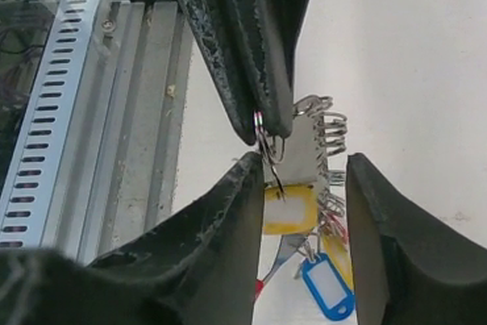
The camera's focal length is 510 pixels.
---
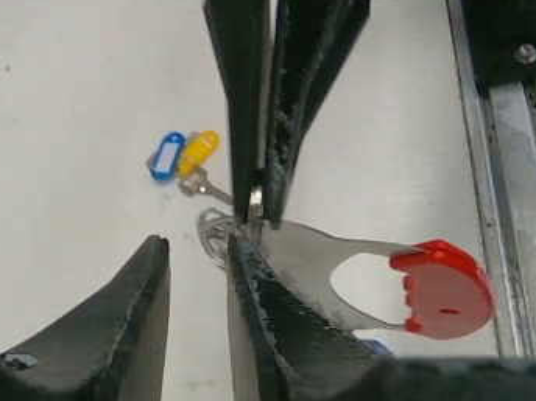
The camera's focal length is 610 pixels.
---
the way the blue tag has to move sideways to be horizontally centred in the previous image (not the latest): left.
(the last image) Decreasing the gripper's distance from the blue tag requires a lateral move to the left.
